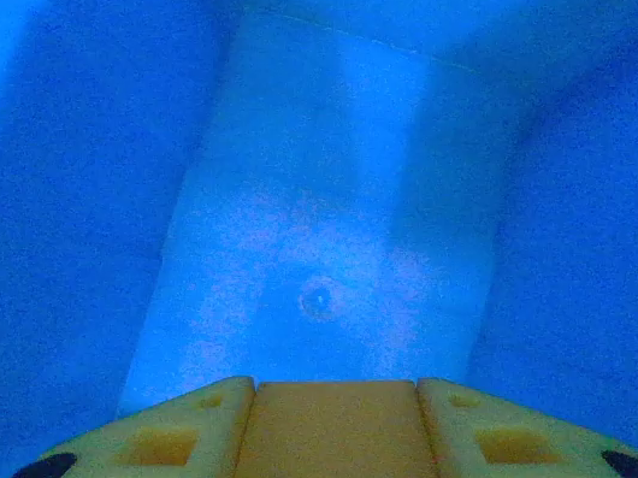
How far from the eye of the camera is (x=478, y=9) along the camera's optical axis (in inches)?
6.51

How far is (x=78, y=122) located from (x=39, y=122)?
0.044ft

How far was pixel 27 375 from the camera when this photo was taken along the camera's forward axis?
0.106m

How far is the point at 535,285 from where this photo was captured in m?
0.153

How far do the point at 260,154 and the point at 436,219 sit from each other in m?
0.075

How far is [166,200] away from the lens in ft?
0.557

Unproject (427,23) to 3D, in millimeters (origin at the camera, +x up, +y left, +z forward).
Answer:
(84, -42, 180)

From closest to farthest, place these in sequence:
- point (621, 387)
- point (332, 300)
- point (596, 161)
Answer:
point (621, 387)
point (596, 161)
point (332, 300)

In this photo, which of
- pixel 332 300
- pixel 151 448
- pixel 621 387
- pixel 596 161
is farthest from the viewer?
pixel 332 300

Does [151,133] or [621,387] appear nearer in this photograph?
[621,387]

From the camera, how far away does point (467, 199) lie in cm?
19.1

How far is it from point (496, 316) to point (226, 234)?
106 mm

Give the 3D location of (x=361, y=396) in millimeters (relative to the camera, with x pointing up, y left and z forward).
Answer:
(-28, -8, 84)

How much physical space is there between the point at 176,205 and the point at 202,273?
0.093ft

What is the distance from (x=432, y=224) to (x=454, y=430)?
128 mm

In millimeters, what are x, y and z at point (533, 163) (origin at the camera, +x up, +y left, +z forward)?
(29, -81, 175)

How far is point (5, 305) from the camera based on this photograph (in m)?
0.093

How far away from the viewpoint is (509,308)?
166mm

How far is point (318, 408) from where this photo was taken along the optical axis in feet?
0.269

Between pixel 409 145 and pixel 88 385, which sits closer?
pixel 88 385

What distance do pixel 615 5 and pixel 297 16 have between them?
0.376 feet

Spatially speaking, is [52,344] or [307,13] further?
[307,13]

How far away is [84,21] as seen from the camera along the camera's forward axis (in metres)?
0.095
